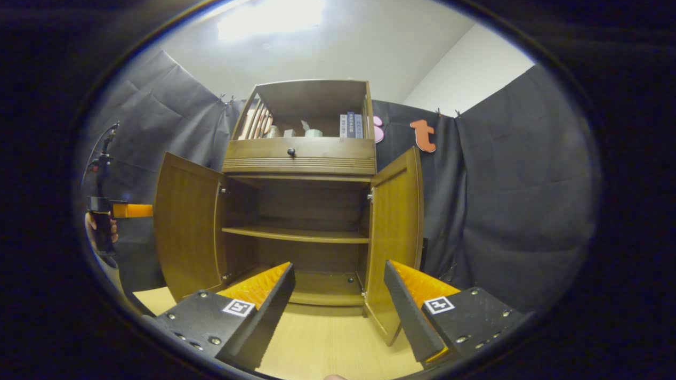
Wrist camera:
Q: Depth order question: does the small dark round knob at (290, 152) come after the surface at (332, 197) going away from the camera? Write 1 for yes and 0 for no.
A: 0
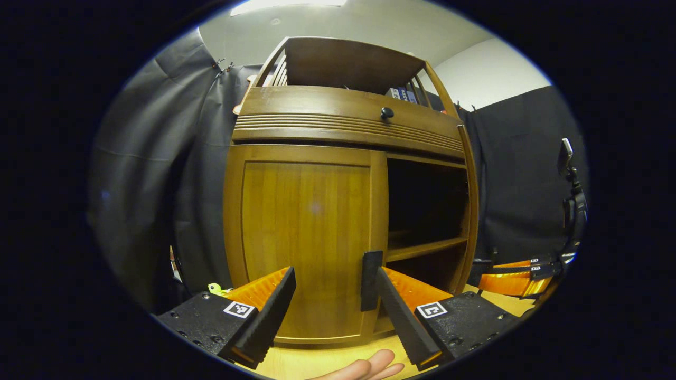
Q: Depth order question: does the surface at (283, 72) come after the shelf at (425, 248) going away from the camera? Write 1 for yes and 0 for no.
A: 1
